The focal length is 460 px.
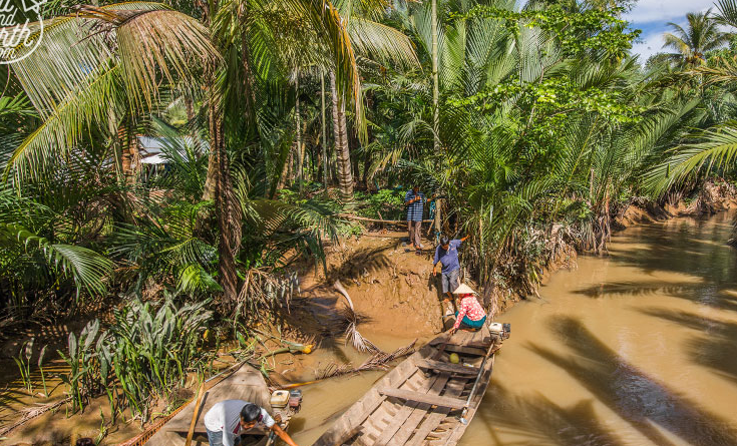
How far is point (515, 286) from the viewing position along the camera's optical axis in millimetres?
9343

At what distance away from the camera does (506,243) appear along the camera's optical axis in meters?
8.83

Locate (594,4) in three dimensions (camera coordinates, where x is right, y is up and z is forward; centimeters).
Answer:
(915, 880, 1823)

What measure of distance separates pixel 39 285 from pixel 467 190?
19.2ft

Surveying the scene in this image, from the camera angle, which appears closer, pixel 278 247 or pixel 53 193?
pixel 53 193

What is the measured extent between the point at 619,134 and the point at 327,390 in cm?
965

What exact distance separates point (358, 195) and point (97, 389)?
27.1 feet

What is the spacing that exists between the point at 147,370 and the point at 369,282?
14.5 feet

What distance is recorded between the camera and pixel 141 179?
7230mm

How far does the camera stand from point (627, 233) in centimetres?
1734

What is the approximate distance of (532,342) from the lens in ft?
24.2

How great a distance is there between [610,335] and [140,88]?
25.1 feet

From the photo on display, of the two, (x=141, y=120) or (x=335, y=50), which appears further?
(x=141, y=120)

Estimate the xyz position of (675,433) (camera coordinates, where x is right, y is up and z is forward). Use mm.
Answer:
(3375, -2314, 4626)

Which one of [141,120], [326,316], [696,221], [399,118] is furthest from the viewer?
[696,221]

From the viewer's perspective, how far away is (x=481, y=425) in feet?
16.7

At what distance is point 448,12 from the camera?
8915 millimetres

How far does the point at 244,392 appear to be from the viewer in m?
5.10

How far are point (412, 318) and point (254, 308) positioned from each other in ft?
9.74

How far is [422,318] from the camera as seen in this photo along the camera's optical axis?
8155 millimetres

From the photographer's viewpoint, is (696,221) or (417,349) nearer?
(417,349)

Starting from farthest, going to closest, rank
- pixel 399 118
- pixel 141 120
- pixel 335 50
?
1. pixel 399 118
2. pixel 141 120
3. pixel 335 50

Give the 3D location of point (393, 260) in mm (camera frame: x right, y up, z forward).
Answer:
(523, -740, 8998)
